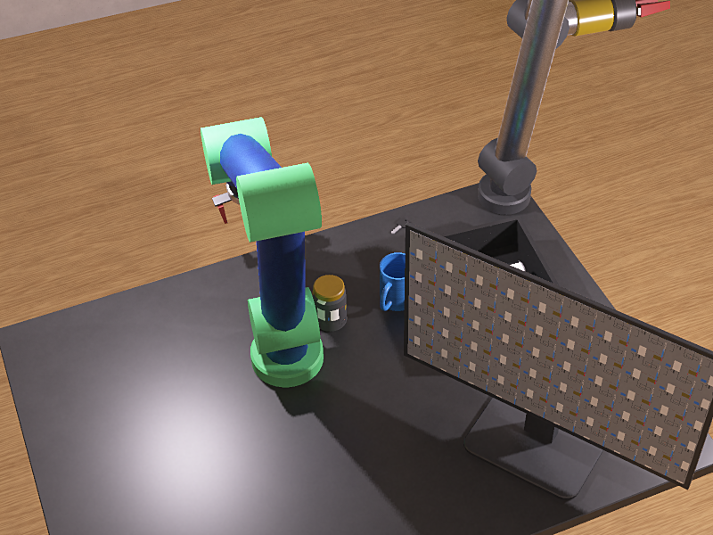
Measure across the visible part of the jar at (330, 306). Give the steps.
Real span ≈ 11.1 cm
Edges: (326, 275), (334, 330)
Span in the image = √((334 − 326)² + (330 − 275)²) = 56 px
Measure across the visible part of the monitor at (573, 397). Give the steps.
Real span ≈ 54.4 cm
Edges: (404, 326), (701, 452)
Span in the image = √((701 − 404)² + (452 − 326)²) = 323 px
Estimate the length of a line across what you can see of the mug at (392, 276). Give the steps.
Real span ≈ 11.0 cm
Edges: (392, 253), (392, 309)
Span in the image = 309 − 253 = 56 px
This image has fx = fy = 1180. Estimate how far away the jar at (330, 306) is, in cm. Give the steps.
Depth = focal length × real span / span in the image = 1180 × 11.1 / 56 = 233.9 cm
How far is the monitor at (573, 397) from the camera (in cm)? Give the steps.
Depth = focal length × real span / span in the image = 1180 × 54.4 / 323 = 198.7 cm
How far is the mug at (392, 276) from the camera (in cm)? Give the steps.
Depth = focal length × real span / span in the image = 1180 × 11.0 / 56 = 231.8 cm
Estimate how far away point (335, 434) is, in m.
2.127
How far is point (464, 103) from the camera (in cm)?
411.9
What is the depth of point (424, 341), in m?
2.087
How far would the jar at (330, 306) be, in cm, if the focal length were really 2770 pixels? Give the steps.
Depth = focal length × real span / span in the image = 2770 × 11.1 / 56 = 549.1 cm
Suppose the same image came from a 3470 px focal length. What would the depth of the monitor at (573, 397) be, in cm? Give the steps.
Depth = focal length × real span / span in the image = 3470 × 54.4 / 323 = 584.4 cm
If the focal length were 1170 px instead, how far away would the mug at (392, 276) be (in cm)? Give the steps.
Depth = focal length × real span / span in the image = 1170 × 11.0 / 56 = 229.8 cm
